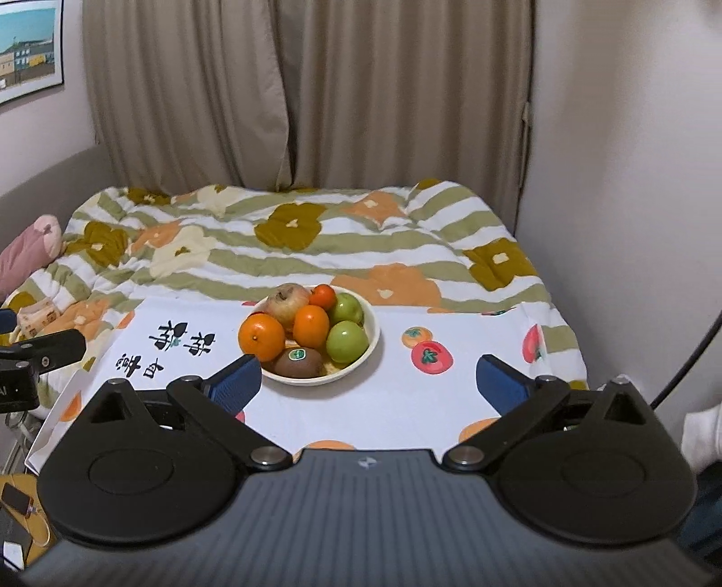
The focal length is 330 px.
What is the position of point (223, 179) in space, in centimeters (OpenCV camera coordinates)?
(-67.3, -46.9, 145.4)

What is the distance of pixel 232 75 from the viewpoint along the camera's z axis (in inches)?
44.92

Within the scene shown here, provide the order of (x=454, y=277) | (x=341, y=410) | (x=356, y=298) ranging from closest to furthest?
1. (x=341, y=410)
2. (x=356, y=298)
3. (x=454, y=277)

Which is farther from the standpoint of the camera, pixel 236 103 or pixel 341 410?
pixel 236 103

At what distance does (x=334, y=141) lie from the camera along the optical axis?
138.2 cm

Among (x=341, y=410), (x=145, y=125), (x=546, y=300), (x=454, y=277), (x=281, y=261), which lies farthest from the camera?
(x=145, y=125)

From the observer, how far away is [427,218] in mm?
1218

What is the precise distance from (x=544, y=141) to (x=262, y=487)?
144.4 centimetres

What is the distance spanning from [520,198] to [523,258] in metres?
0.639

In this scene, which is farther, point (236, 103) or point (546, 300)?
point (236, 103)

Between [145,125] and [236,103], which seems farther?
[145,125]

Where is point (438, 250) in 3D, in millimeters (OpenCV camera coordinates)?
(214, -79, 970)

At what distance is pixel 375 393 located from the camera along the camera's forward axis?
16.28 inches

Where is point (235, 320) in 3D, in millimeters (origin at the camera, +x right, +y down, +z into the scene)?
(-216, 71, 529)

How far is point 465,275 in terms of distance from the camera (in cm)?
90.4

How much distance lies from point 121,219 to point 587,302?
1.832 metres

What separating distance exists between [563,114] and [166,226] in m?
1.596

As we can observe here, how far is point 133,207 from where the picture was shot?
127.0 centimetres

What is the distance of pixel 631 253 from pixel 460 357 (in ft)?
2.128

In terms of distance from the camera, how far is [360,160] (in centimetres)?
145.4

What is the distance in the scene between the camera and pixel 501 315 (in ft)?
1.732

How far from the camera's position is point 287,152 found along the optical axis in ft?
4.212

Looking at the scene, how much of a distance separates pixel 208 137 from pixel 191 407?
1.585 meters
